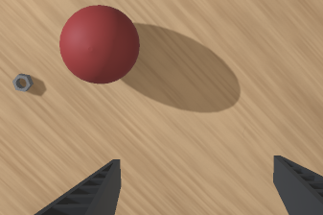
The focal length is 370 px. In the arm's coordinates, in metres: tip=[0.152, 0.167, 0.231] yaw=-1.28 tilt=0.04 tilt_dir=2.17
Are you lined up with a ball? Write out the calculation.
Ball: at (99, 44)
Spot straight below the gripper: (192, 99)
Offset right in the image ≈ -0.061 m
Offset up in the image ≈ 0.052 m
Image right, in the arm's axes = (cos(yaw), sin(yaw)) = (cos(-1.28), sin(-1.28)) = (0.287, -0.958)
Image up, in the arm's axes = (-sin(yaw), cos(yaw)) = (0.958, 0.287)
Move = offset right × image right + offset up × image up = -0.061 × (0.287, -0.958) + 0.052 × (0.958, 0.287) = (0.032, 0.073) m
Goal = tip + move = (0.152, 0.167) + (0.032, 0.073) = (0.184, 0.240) m
Distance to move = √(0.032² + 0.073²) = 0.080 m
Lined up (within 0.02 m)? 0.080 ≥ 0.02, so no
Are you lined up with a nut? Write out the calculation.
Nut: at (19, 85)
Spot straight below the gripper: (192, 99)
Offset right in the image ≈ -0.141 m
Offset up in the image ≈ 0.014 m
Image right, in the arm's axes = (cos(yaw), sin(yaw)) = (cos(-1.28), sin(-1.28)) = (0.287, -0.958)
Image up, in the arm's axes = (-sin(yaw), cos(yaw)) = (0.958, 0.287)
Move = offset right × image right + offset up × image up = -0.141 × (0.287, -0.958) + 0.014 × (0.958, 0.287) = (-0.027, 0.139) m
Goal = tip + move = (0.152, 0.167) + (-0.027, 0.139) = (0.125, 0.306) m
Distance to move = √((-0.027)² + 0.139²) = 0.142 m
Lined up (within 0.02 m)? 0.142 ≥ 0.02, so no
